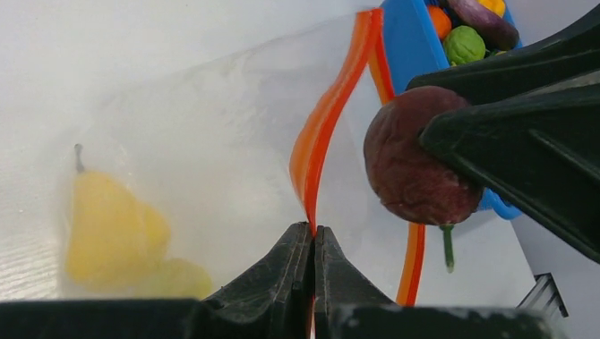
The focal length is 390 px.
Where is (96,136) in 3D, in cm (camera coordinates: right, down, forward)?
(-18.0, -2.9, 35.7)

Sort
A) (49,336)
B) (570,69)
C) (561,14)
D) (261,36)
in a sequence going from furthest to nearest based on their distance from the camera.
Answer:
(561,14), (261,36), (570,69), (49,336)

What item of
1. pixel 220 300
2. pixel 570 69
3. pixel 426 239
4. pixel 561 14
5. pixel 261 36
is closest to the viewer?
pixel 220 300

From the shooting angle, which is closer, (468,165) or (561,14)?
(468,165)

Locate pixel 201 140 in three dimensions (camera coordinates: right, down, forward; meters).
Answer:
(-0.102, -0.029, 0.413)

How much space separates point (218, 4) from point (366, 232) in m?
0.34

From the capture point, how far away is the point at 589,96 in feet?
0.39

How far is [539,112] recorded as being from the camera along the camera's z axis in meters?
0.13

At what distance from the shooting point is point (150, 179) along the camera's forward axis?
1.218ft

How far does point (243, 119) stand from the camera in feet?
1.48

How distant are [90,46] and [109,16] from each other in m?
0.04

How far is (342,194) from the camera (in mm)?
499

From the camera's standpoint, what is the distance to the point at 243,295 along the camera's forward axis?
81mm

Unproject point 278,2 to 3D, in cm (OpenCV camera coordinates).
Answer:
(-2.9, -22.7, 54.3)

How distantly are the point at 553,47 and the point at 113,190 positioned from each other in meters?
0.34

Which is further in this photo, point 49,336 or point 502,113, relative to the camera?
point 502,113

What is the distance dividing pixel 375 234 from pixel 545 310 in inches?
18.10

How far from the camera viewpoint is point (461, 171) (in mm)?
144

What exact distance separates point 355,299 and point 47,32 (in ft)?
1.31

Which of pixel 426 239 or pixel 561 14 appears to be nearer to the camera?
pixel 426 239

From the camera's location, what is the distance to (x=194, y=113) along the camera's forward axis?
16.50 inches

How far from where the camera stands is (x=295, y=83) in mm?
513

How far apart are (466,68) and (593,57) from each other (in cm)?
5.7
